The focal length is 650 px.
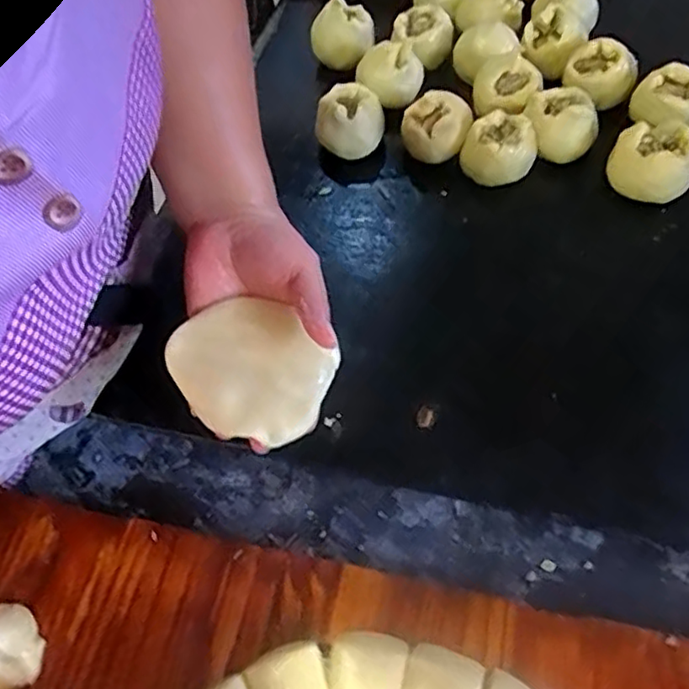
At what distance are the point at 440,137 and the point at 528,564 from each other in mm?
437

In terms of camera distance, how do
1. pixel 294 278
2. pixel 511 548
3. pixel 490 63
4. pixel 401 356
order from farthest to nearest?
pixel 490 63
pixel 401 356
pixel 511 548
pixel 294 278

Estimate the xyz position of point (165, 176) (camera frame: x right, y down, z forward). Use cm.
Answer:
(-12.0, -11.3, 44.2)

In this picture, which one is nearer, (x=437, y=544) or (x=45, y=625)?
(x=45, y=625)

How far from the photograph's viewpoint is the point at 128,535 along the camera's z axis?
48.8cm

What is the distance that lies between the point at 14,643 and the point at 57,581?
0.172 feet

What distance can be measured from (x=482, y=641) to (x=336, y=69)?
663mm

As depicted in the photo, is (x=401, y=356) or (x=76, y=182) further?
(x=401, y=356)

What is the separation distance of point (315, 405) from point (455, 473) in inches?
6.76

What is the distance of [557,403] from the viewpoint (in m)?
0.58

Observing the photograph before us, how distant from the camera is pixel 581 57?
73.2cm

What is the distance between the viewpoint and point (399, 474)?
1.829ft

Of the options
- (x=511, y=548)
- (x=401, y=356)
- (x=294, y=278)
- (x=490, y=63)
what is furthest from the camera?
(x=490, y=63)

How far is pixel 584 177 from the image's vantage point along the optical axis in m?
0.71

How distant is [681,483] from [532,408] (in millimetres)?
132

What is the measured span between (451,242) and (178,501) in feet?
1.20

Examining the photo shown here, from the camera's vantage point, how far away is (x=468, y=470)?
0.55m

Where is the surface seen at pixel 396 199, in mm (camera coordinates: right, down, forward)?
(57, -157, 712)

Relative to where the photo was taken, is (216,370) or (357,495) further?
(357,495)

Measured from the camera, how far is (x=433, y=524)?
0.53 meters

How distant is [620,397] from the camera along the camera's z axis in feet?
1.88

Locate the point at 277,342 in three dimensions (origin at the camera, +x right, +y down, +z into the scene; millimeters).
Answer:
(-47, -1, 453)

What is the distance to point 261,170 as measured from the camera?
45.1 cm
